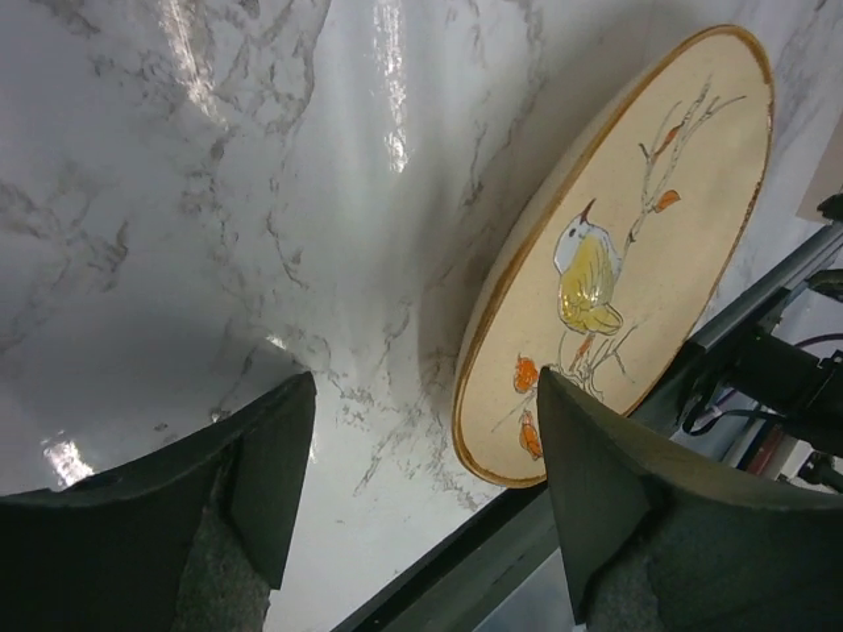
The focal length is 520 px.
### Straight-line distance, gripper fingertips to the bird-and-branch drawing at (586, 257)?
0.097m

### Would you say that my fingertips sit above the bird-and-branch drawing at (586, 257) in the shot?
no

